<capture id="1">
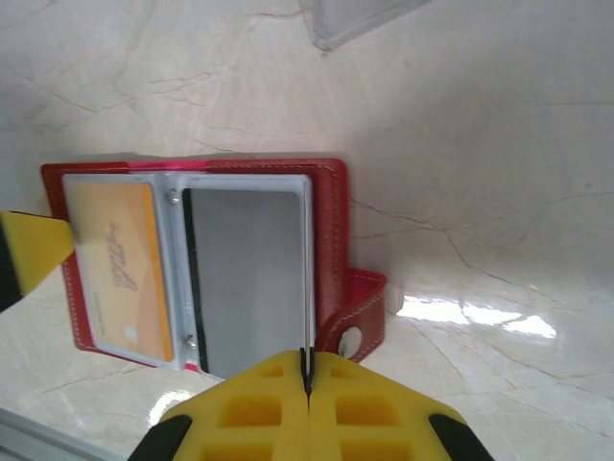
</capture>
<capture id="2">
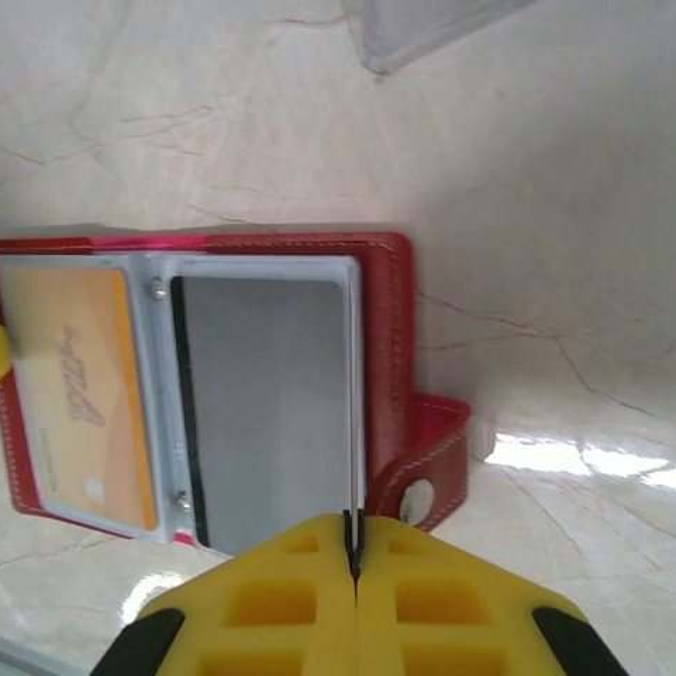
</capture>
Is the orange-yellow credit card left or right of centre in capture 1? left
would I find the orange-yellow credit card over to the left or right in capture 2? left
